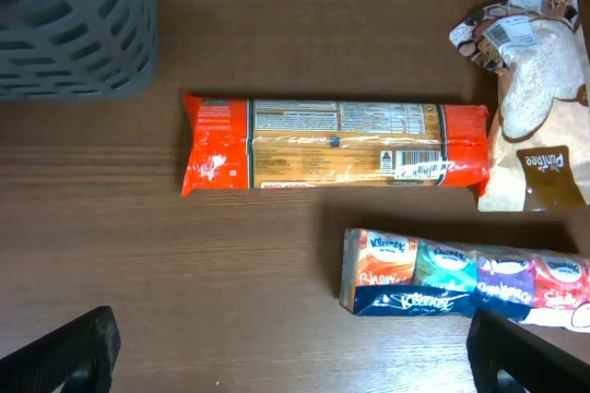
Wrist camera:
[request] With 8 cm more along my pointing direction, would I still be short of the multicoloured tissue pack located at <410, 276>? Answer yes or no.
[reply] yes
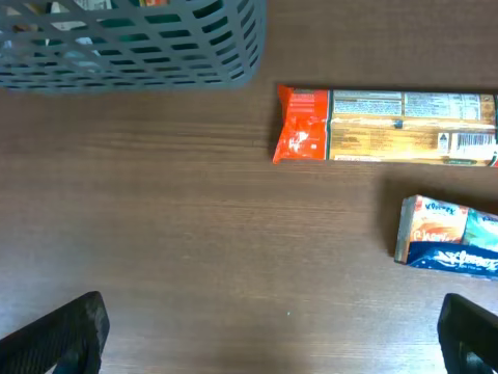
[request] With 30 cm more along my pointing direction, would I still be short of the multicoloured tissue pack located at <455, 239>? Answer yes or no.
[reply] no
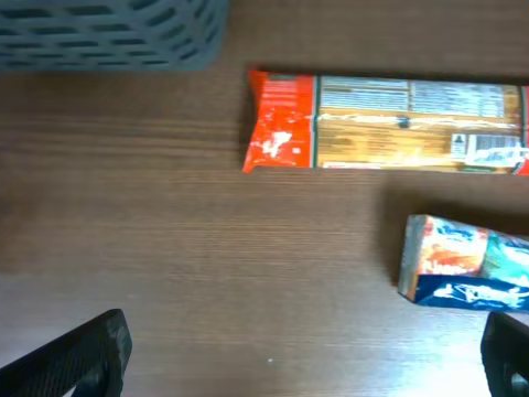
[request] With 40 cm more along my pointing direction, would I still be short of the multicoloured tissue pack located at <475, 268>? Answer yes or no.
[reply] no
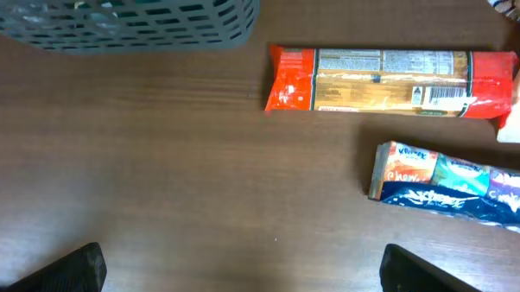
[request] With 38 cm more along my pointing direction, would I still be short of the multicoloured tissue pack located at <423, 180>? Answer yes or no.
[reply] no
